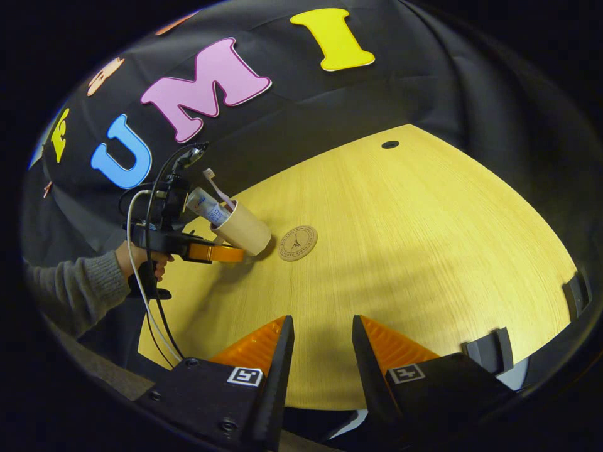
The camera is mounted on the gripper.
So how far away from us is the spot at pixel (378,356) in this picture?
It's roughly 8.2 cm from the lens.
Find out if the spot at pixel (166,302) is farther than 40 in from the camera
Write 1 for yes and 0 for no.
0
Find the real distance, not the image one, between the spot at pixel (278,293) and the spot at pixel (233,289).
roughly 13.1 cm
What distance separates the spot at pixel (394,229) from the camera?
Looks like 30.9 cm.
